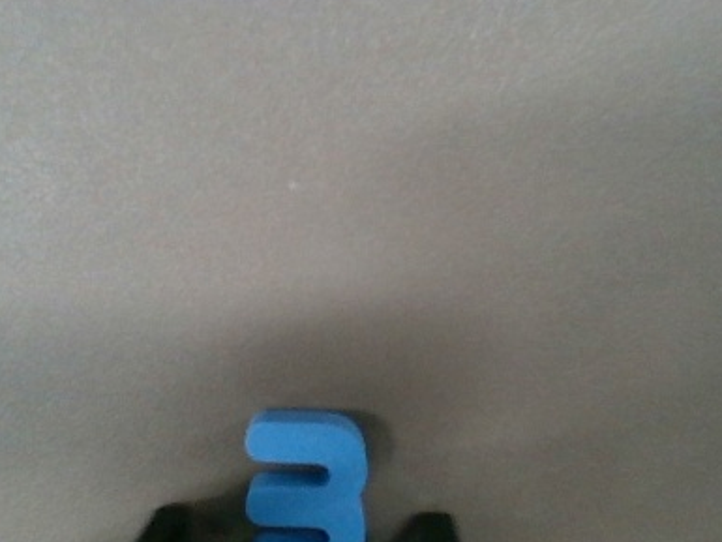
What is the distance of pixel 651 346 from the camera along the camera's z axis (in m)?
0.144

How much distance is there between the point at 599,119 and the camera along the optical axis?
5.39 inches

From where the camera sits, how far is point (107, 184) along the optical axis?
13.9 centimetres

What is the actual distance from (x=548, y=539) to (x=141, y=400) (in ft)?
0.292

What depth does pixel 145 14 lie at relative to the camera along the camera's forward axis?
134 millimetres

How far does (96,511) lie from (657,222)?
128mm

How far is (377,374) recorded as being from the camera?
145 mm

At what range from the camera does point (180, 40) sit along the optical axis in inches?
5.30

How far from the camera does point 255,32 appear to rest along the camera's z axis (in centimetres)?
13.4

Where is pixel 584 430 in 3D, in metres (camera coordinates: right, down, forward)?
(0.045, 0.032, 0.147)

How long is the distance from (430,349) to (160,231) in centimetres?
5.8

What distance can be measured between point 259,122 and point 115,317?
4.8cm

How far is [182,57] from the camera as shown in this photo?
0.443 feet

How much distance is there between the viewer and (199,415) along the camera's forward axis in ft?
0.480

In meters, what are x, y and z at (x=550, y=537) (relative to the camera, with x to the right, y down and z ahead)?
(0.040, 0.056, 0.150)

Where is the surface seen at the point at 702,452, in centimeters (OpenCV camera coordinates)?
(7.0, 3.7, 14.8)

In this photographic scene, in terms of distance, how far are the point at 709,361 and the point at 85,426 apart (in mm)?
127

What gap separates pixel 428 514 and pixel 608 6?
10.5cm
